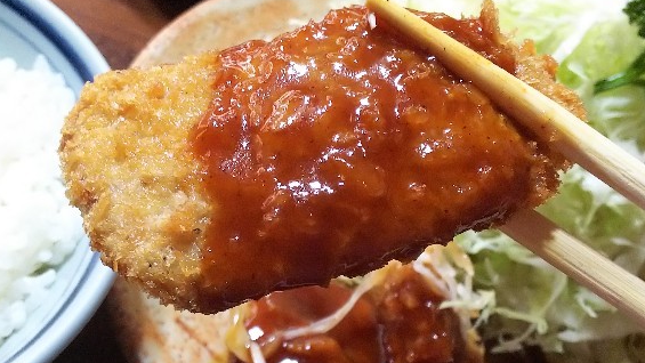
the spot at pixel (182, 38) distance from viewpoint (cm) = 24.0
line length the spot at pixel (418, 296) to the fried pork cutlet located at (300, 158) (cm) = 8.6
the spot at pixel (11, 204) camera depth (cm) = 19.0
